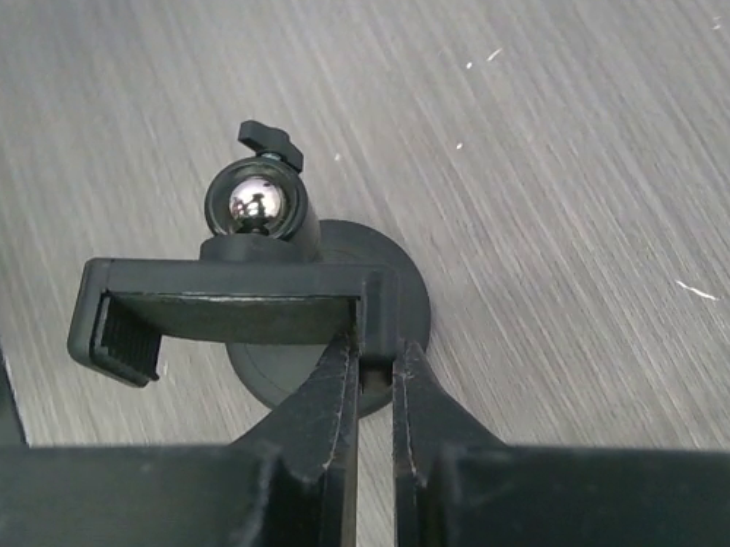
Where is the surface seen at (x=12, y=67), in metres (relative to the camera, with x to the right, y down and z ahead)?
(-0.221, -0.129, 0.367)

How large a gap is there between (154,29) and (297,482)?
387 millimetres

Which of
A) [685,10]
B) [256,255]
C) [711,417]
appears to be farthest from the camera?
[685,10]

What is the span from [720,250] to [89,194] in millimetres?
370

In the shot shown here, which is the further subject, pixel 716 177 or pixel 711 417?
pixel 716 177

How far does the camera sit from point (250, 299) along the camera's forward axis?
129 millimetres

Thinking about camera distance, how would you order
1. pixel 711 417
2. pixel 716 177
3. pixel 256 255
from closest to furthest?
pixel 256 255, pixel 711 417, pixel 716 177

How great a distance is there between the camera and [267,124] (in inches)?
13.80

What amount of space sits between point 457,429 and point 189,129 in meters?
0.313

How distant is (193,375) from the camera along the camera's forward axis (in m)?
0.315

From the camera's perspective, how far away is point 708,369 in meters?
0.305

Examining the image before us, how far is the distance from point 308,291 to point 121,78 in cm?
30.0

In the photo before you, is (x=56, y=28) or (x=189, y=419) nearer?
(x=189, y=419)

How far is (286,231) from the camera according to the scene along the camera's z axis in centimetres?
14.6

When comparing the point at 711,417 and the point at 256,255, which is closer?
the point at 256,255

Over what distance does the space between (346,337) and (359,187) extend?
20.9 cm

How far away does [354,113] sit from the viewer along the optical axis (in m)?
0.350

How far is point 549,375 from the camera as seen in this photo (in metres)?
0.308

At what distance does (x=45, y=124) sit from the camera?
356mm

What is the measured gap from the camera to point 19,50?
37.0cm

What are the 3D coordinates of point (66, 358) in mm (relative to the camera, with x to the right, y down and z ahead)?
(-165, 47, 320)

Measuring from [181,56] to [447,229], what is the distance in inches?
7.89

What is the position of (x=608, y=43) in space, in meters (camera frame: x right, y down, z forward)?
(0.154, -0.146, 0.356)
